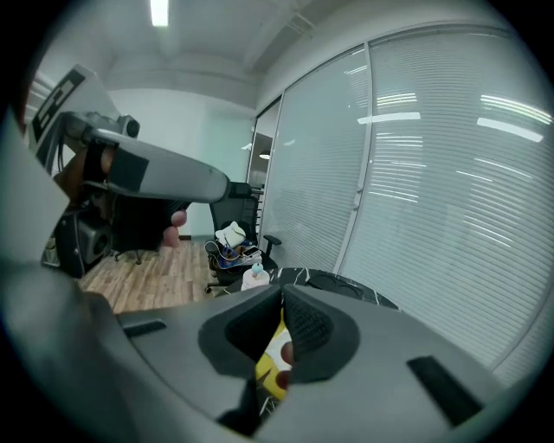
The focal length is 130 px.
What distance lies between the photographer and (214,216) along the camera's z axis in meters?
1.202

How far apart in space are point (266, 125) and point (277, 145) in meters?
1.102

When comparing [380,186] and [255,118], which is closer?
[380,186]

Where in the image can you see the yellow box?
[273,369]

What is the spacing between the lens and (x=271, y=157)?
56.66 inches

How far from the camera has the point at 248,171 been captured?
223.8cm

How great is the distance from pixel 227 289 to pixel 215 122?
2443mm

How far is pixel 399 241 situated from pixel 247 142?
8.123 feet

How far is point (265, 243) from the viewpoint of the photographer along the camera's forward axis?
5.000 feet

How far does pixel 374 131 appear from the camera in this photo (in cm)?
53.1

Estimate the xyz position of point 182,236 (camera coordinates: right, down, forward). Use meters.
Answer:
(-1.713, 0.297, 1.965)

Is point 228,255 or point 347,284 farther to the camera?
point 228,255

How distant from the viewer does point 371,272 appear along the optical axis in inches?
21.95

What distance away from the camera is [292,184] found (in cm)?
112.8

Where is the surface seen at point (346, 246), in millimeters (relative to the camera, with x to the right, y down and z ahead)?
(378, 150, 685)

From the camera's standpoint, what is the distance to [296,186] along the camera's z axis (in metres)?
1.080

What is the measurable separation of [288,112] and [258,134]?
3.628 feet

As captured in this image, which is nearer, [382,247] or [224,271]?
[382,247]
